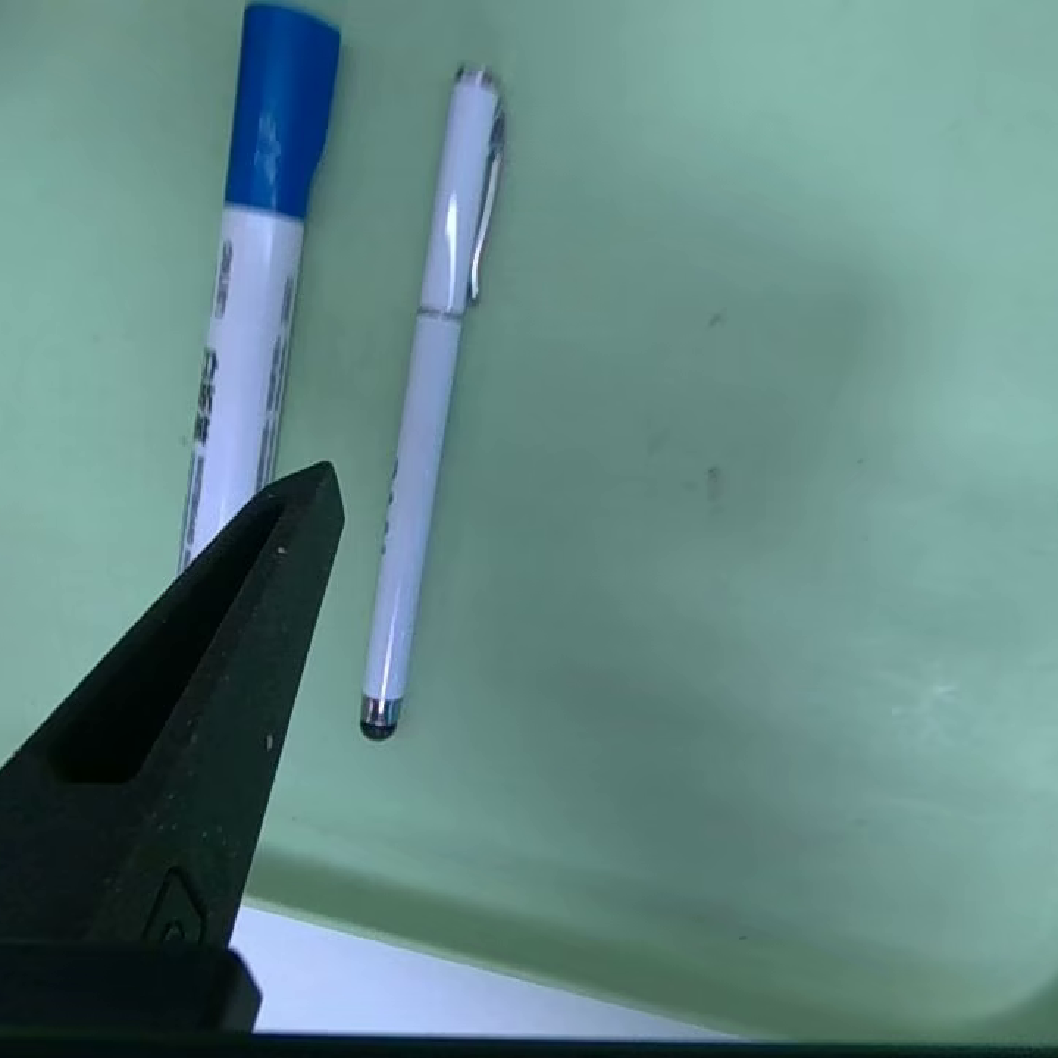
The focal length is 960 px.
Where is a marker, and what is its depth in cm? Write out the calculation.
Pixel: (299, 78)
Opposite edges: (215, 285), (294, 295)
Size in the image = sqrt((294 - 215)**2 + (295 - 285)**2) = 80 px
Real size ~ 1.5 cm
Depth = focal length * real size / size in the image = 960 * 1.5 / 80 = 18.0 cm
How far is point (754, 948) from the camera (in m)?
0.209
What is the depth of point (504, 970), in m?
0.209
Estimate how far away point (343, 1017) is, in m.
0.222
